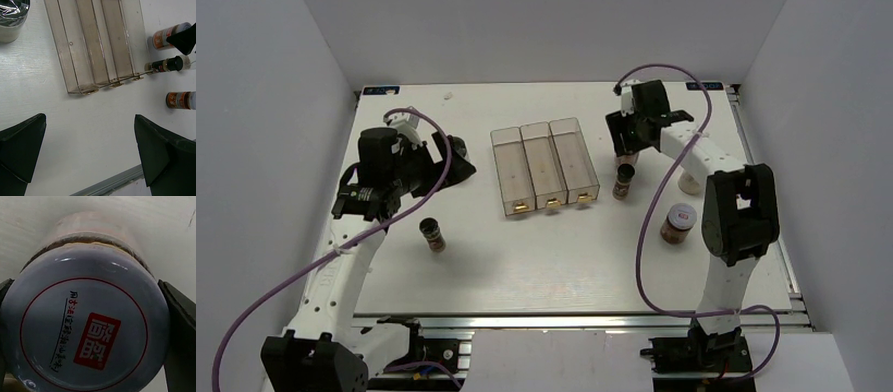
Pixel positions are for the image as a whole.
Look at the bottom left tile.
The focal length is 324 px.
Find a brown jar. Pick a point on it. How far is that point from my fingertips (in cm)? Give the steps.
Where the fingertips would meet: at (87, 288), depth: about 14.9 cm
Brown jar: at (85, 334), depth: about 11.0 cm
Forward = object depth - fingertip depth = 11.0 - 14.9 = -3.9 cm
Right of the fingertips: about 0.1 cm
Down from the fingertips: about 1.1 cm
Distance = sqrt(forward^2 + right^2 + down^2) = sqrt((-3.9)^2 + 0.1^2 + 1.1^2) = 4.1 cm
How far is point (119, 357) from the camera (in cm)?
11.2
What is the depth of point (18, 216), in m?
0.220
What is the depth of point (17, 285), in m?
0.111
